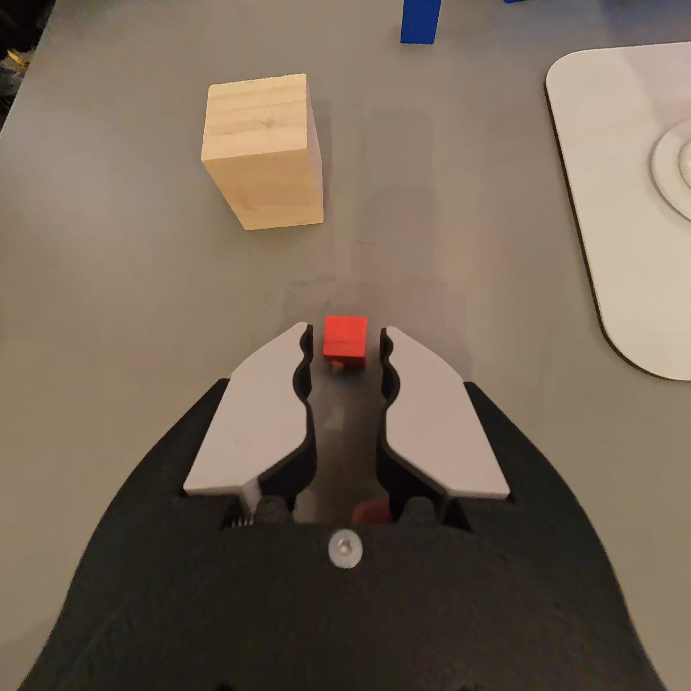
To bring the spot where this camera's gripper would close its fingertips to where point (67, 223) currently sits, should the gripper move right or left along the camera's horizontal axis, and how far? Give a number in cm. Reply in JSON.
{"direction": "left", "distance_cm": 18.9}

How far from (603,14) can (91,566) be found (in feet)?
1.310

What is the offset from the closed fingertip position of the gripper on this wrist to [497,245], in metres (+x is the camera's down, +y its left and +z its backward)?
(-0.050, -0.087, -0.022)

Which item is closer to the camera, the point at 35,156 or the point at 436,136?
the point at 436,136

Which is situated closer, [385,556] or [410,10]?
[385,556]

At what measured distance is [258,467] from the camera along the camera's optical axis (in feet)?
0.222

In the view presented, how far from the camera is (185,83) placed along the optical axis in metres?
0.228

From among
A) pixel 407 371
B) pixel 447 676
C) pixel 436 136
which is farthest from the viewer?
pixel 436 136

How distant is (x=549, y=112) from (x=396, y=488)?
254mm

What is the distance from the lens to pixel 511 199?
0.574 feet

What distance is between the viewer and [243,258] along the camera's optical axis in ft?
0.586

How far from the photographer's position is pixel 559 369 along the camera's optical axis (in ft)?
0.475

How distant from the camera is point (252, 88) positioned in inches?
5.78

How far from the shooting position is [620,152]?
174 mm

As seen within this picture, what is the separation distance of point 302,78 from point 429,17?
0.140m

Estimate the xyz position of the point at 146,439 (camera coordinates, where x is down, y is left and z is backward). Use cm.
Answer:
(4.9, 10.4, -15.1)

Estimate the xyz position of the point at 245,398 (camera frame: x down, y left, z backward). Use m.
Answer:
(0.016, 0.030, -0.086)

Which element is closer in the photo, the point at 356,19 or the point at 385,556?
the point at 385,556

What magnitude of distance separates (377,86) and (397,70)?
21 millimetres

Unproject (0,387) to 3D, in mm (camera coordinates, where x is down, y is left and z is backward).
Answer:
(24, 197, -166)

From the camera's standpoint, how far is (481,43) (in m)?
0.214

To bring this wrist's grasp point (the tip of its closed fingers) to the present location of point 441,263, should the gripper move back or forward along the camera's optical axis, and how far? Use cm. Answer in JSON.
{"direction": "forward", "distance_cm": 2.2}

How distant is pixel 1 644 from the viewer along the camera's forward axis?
0.129 meters

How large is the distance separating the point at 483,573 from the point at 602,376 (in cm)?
14.2

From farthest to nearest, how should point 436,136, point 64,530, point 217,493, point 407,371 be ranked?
point 436,136 > point 64,530 > point 407,371 > point 217,493

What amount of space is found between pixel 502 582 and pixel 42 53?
46.0cm

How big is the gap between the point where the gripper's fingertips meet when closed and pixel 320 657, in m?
0.117
